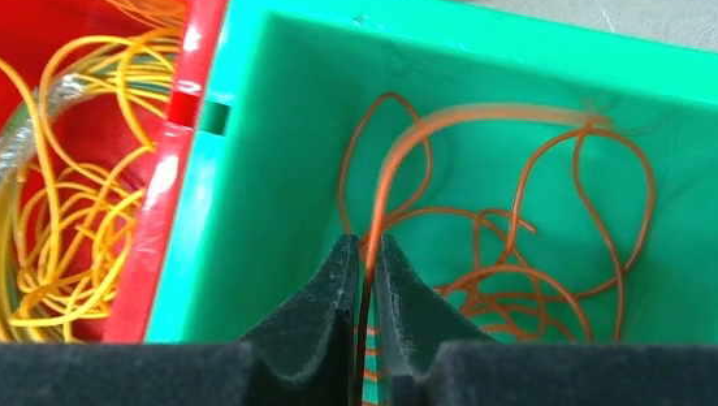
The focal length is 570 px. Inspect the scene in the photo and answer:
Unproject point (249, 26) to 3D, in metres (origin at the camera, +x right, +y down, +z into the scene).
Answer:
(-0.023, -0.038, 0.120)

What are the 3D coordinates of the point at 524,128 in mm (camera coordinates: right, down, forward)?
(53, -24, 177)

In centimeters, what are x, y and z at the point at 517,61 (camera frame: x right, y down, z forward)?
(3.0, -2.7, 10.6)

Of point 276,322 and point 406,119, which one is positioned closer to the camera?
point 276,322

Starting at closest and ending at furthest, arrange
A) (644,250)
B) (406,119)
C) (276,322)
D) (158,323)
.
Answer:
(276,322) < (158,323) < (644,250) < (406,119)

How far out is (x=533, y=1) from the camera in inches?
7.11

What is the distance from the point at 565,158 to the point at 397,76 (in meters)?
0.064

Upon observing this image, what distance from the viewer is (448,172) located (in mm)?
184

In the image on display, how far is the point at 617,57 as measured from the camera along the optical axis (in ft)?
0.331

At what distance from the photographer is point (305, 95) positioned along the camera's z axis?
14.2 cm

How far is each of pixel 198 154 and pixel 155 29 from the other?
8.9 cm

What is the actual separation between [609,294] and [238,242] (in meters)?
0.113

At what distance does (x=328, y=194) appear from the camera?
0.600 feet

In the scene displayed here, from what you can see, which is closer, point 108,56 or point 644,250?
point 644,250

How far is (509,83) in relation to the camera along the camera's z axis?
0.122 m

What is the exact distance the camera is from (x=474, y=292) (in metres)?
0.181

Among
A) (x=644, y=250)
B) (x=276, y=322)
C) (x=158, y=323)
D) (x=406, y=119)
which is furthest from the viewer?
(x=406, y=119)

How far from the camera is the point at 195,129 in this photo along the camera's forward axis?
12.4cm

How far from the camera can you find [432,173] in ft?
0.609

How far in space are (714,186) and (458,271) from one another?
0.278 feet

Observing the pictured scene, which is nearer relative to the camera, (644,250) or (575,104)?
(575,104)

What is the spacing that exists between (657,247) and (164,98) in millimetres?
163

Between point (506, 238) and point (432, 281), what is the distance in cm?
2.8
